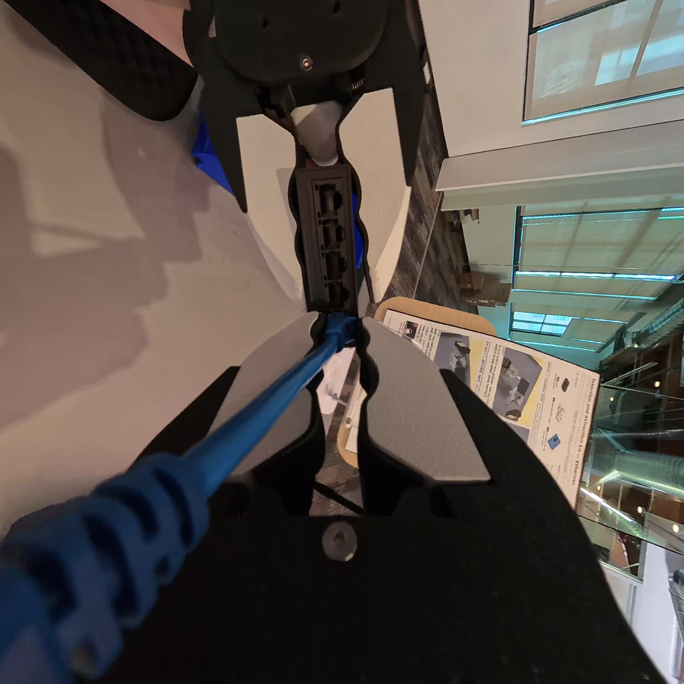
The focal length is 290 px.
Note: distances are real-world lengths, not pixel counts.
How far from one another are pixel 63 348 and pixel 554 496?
40.0 centimetres

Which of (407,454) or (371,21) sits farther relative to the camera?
(371,21)

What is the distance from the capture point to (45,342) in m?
0.279

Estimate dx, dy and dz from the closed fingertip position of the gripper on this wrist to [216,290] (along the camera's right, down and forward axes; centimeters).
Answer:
(-18.2, -6.5, 27.6)

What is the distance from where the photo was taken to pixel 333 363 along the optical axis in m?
0.695

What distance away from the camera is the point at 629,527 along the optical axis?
3.404m

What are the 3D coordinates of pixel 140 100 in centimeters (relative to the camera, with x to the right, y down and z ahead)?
(-20.7, -24.8, 29.5)

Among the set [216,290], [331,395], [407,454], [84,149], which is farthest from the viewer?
[331,395]

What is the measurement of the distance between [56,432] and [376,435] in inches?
15.19

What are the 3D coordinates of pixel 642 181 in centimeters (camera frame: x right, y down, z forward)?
(269.3, -143.4, 256.9)

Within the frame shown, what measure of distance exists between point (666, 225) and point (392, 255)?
5104 mm

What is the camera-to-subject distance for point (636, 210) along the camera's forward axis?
3293 millimetres

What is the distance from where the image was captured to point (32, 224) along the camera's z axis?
25.8cm

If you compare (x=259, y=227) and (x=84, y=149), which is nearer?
(x=259, y=227)

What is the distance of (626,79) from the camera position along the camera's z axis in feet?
7.300

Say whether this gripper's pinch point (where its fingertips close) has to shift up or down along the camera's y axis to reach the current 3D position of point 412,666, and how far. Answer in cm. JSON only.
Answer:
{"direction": "down", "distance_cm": 5.2}

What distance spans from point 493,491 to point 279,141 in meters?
0.154

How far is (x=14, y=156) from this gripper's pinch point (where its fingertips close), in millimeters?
328

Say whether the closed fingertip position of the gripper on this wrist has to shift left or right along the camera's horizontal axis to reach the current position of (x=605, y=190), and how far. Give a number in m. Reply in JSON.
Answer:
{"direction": "right", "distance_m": 2.492}

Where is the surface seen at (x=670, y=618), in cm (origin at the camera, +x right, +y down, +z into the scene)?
(286.7, 241.1, 250.1)

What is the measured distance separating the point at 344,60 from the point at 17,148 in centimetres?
30.6

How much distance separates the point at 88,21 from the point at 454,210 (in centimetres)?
405.4

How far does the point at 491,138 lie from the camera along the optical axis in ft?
9.515

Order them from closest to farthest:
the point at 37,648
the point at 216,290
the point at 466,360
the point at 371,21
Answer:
the point at 37,648, the point at 371,21, the point at 216,290, the point at 466,360

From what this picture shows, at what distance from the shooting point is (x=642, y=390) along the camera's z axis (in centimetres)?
461.5

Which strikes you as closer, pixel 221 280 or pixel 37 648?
pixel 37 648

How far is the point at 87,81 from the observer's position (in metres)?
0.271
